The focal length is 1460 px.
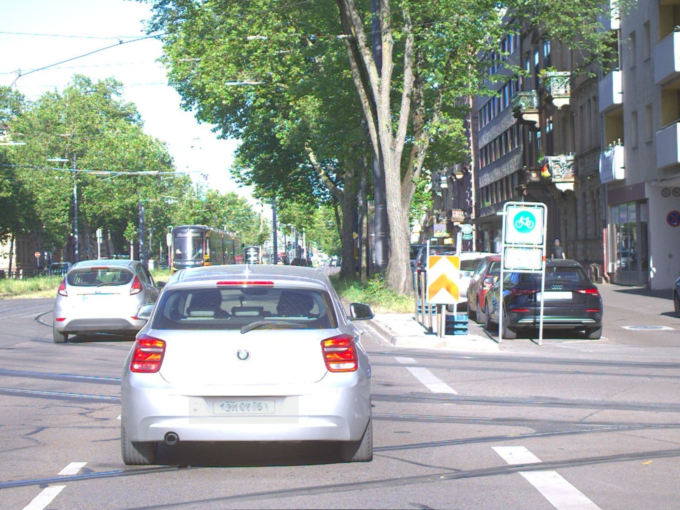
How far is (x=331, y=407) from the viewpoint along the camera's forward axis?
365 inches

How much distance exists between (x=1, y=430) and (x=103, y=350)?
1017cm

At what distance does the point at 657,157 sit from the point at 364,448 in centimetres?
4277

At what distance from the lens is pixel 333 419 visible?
9301mm

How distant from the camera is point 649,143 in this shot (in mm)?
52446

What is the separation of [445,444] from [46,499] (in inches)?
142

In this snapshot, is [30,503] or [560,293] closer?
[30,503]

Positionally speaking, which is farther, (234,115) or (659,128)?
(234,115)

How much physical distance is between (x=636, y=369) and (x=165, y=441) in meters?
10.3

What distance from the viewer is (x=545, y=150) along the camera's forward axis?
78404mm

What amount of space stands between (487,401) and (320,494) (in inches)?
231

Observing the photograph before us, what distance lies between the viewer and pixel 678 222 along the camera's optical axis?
1989 inches

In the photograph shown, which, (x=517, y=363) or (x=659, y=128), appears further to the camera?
(x=659, y=128)

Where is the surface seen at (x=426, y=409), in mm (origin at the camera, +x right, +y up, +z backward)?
(830, -1478, -14051)

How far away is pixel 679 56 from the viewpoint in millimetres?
45780

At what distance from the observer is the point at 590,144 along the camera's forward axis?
64079 millimetres

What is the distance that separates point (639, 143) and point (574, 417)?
41.8 m

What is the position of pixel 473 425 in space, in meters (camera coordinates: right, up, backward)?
(1.16, -1.47, -12.68)

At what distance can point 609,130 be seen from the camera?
5976cm

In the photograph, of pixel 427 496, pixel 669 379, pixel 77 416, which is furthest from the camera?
pixel 669 379

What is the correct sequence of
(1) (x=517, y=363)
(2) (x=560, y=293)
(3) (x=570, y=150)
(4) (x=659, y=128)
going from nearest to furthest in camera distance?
1. (1) (x=517, y=363)
2. (2) (x=560, y=293)
3. (4) (x=659, y=128)
4. (3) (x=570, y=150)

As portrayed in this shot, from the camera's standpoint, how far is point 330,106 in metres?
54.1

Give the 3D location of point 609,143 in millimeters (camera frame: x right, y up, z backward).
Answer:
(11055, 4521, -59806)
